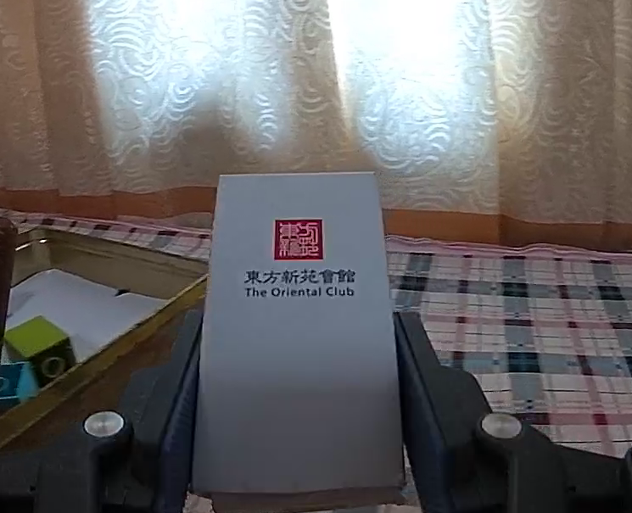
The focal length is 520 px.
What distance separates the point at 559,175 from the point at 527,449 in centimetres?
43.2

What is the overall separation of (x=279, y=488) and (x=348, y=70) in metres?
0.421

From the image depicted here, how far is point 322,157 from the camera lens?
0.492 meters

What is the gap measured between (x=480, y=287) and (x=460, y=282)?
17mm

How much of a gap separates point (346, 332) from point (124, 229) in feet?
1.586

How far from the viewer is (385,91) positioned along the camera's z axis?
0.451m

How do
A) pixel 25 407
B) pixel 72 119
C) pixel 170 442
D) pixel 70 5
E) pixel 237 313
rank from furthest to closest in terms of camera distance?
pixel 72 119 → pixel 70 5 → pixel 25 407 → pixel 237 313 → pixel 170 442

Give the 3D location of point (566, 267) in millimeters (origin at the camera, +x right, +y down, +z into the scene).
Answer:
(221, 15, 425)

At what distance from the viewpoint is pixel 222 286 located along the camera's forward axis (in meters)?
0.113

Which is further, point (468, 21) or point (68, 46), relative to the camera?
point (68, 46)

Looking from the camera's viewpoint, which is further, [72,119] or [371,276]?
[72,119]

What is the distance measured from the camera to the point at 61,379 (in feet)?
0.681

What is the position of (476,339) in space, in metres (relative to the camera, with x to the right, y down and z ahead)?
(0.108, 0.058, 0.339)

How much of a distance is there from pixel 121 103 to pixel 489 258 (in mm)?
399

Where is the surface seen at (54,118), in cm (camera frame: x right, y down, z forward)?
(-30.4, -15.4, 53.6)

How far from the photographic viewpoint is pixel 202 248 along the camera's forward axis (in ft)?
1.630

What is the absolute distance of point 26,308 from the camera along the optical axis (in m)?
0.354

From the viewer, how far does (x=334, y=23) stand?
43.6 centimetres

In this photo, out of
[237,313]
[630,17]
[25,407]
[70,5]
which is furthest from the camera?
[70,5]

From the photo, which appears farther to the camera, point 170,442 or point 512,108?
point 512,108

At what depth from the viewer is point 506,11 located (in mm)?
405

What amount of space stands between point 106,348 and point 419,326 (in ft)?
0.580

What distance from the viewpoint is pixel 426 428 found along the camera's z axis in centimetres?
8.6
